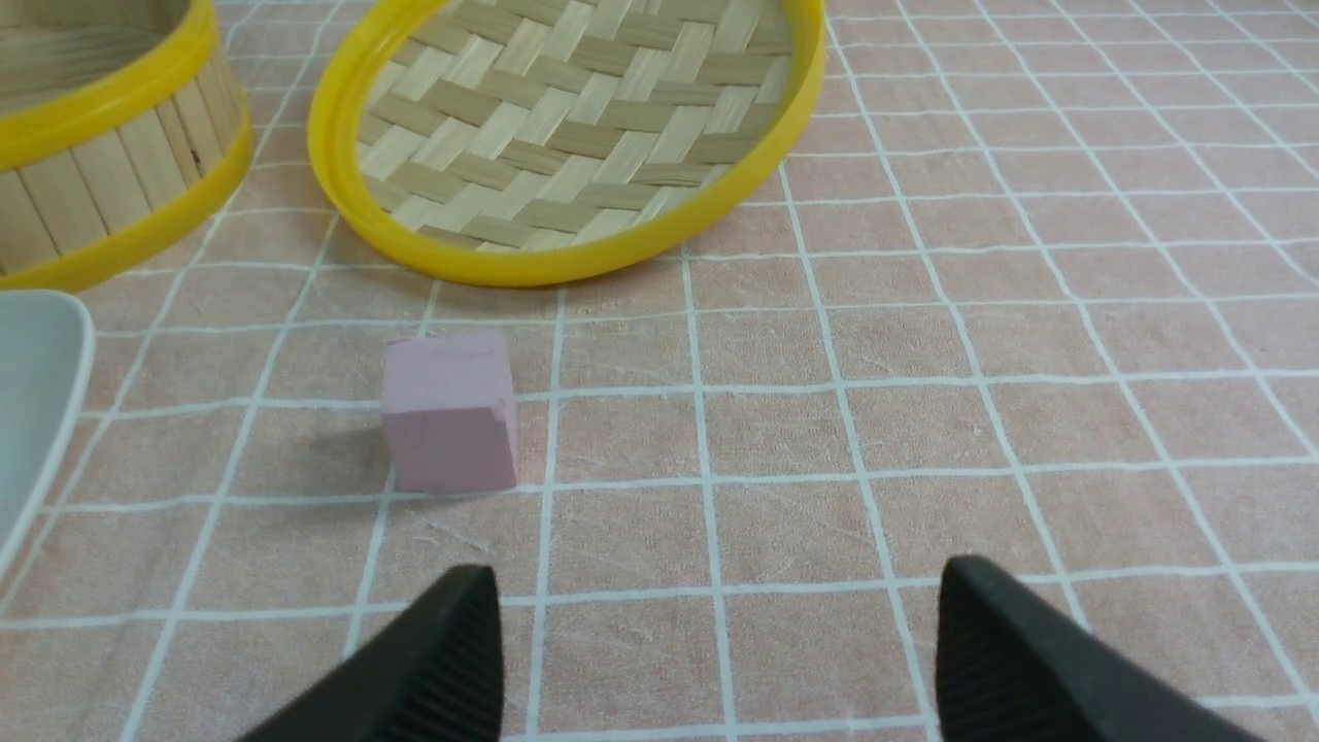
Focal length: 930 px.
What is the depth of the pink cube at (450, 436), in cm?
25.7
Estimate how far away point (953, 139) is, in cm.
42.1
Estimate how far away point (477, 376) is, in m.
0.24
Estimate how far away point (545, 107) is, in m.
0.39
